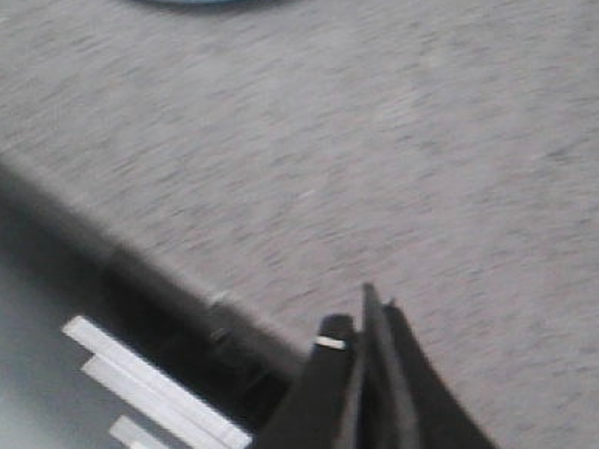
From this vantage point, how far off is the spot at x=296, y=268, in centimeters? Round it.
32 cm.

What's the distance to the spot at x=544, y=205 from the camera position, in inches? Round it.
13 in.

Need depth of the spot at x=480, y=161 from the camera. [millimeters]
347 mm.

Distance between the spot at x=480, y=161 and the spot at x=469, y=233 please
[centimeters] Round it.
4 cm.

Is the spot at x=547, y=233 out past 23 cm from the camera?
Yes.

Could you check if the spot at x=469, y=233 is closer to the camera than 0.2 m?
No.

